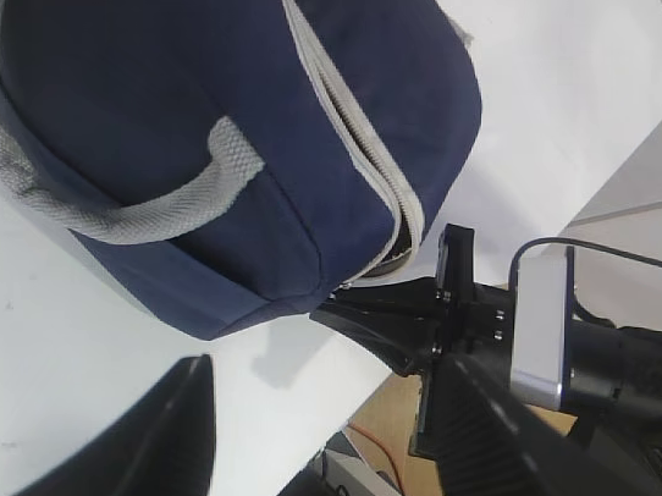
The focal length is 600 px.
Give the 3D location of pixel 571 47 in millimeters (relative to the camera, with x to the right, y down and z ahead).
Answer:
(234, -196, 595)

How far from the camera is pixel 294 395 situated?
1.394ft

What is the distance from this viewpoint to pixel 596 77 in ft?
1.995

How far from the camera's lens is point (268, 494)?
1.341 feet

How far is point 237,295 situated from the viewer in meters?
0.252

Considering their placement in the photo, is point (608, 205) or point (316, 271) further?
point (608, 205)

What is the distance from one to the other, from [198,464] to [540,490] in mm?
58

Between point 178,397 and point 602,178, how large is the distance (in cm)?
58.2

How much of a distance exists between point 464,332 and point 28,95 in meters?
0.217

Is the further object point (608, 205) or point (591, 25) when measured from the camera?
point (608, 205)

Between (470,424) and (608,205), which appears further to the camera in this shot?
(608,205)

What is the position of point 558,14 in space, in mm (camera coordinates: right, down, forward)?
(221, -228, 592)

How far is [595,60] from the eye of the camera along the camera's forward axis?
0.610 m

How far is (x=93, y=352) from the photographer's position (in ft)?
1.216

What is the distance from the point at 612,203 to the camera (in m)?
0.996

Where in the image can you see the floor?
(385, 456)

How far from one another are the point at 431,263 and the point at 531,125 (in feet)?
0.578

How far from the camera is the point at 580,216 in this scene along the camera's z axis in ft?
3.328
